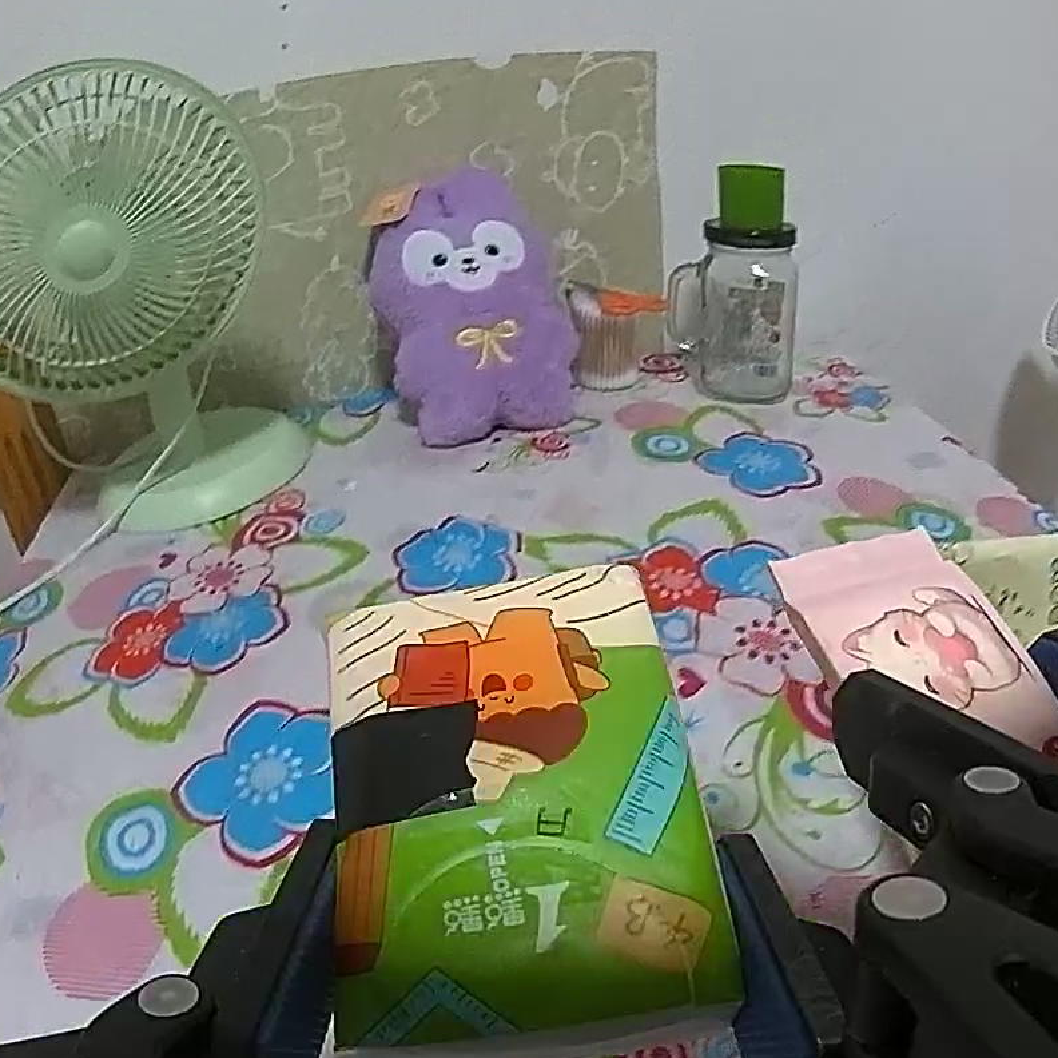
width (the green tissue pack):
48 millimetres
